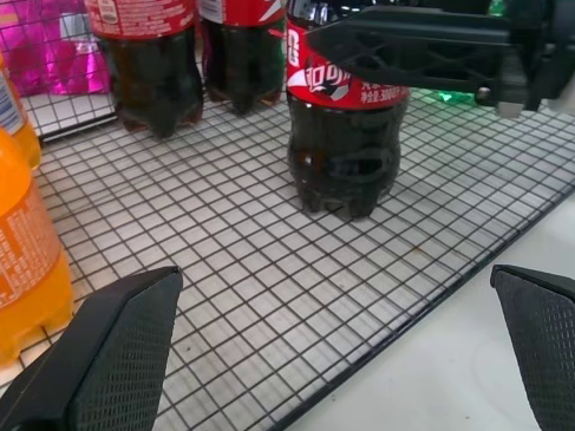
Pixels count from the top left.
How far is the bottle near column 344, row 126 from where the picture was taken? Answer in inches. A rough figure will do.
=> 9
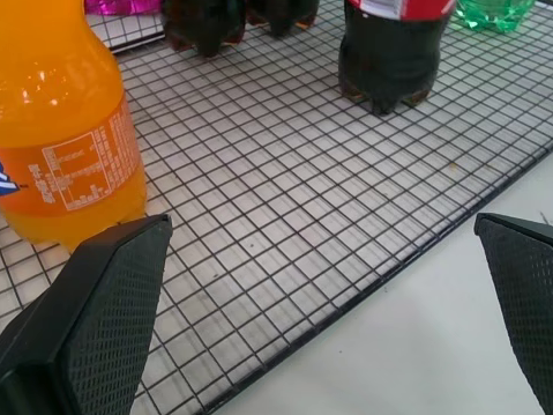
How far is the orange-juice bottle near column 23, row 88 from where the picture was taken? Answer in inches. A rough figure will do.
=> 6
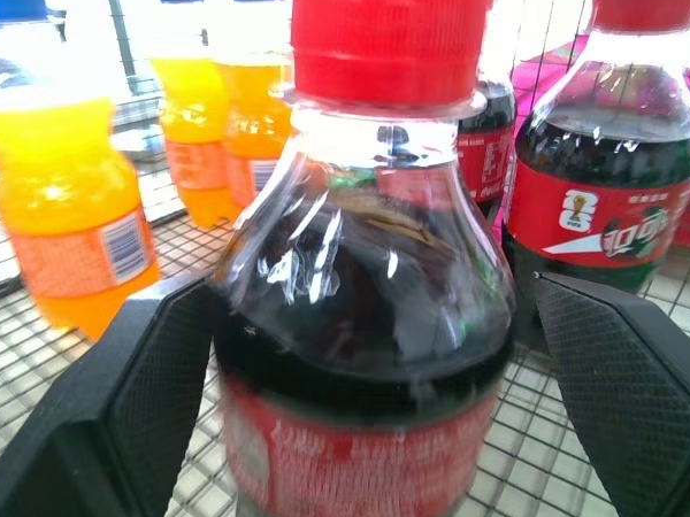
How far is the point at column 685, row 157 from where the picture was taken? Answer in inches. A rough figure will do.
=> 6
